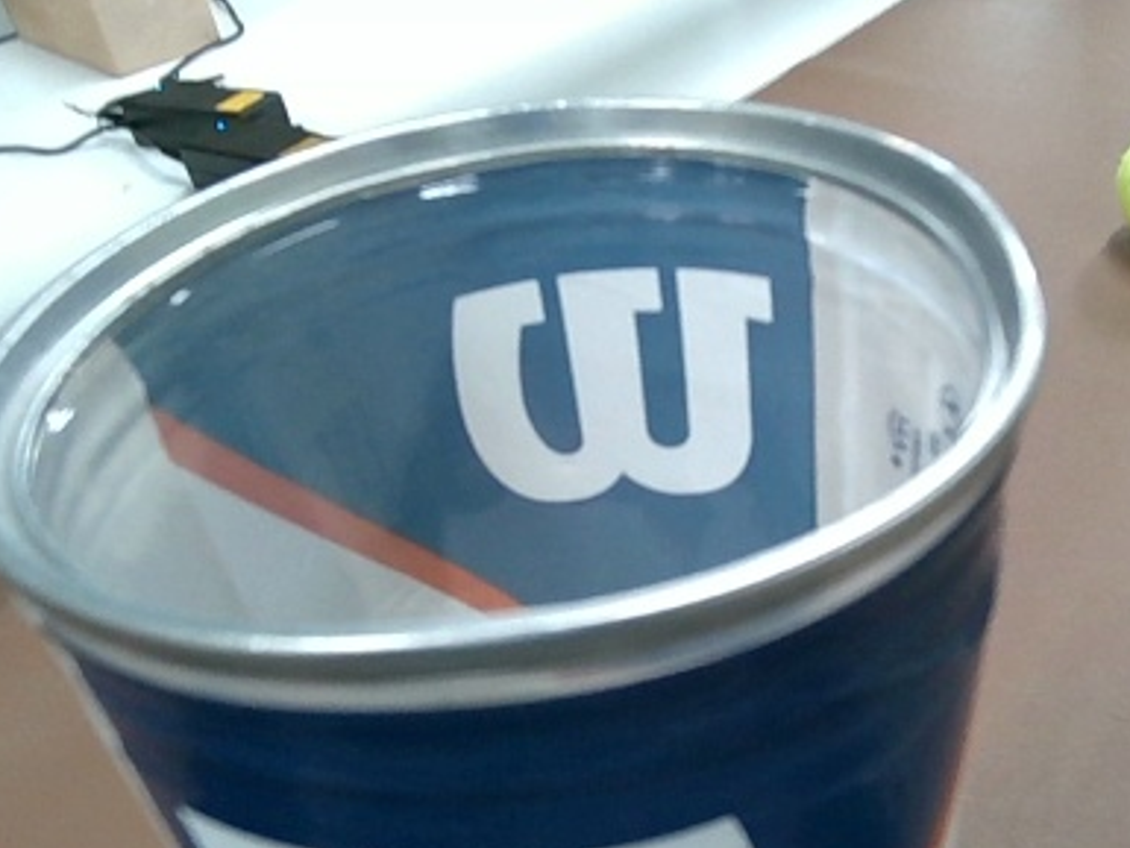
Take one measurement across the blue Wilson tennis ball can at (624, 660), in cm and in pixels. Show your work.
Physical span ~ 6.5 cm
Edges: (68, 660), (978, 660)
Apparent span = 978 - 68 = 910 px
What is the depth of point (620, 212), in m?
0.132
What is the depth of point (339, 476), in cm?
13.4
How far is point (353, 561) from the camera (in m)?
0.138
